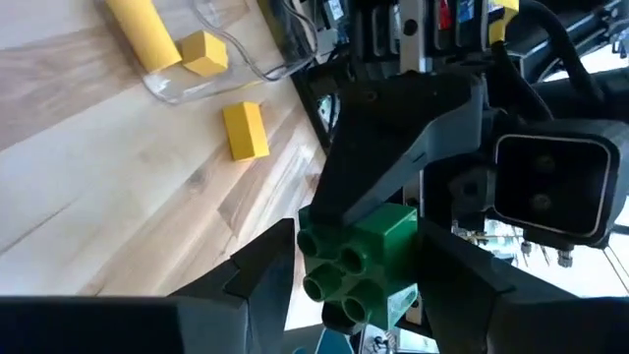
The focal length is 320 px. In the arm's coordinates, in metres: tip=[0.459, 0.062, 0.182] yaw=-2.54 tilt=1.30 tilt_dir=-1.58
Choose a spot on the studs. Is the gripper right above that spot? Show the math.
Studs: pixel (313, 247)
Going straight down, the gripper lands at: (41, 287)
Offset right in the image ≈ -0.013 m, after correcting for the viewing angle (in raw pixels, the point is right of the landing spot)
Offset up in the image ≈ -0.009 m, after correcting for the viewing angle (in raw pixels, the point is above the landing spot)
Image right, in the arm's axes = (cos(yaw), sin(yaw)) = (cos(-2.54), sin(-2.54)) = (-0.824, -0.566)
Image up, in the arm's axes = (-sin(yaw), cos(yaw)) = (0.566, -0.824)
Move = offset right × image right + offset up × image up = -0.013 × (-0.824, -0.566) + (-0.009) × (0.566, -0.824) = (0.006, 0.015) m
Target = tip + move = (0.459, 0.062) + (0.006, 0.015) = (0.465, 0.077) m
Distance to move = √(0.006² + 0.015²) = 0.016 m
Lined up (within 0.02 m)? 0.016 < 0.02, so yes
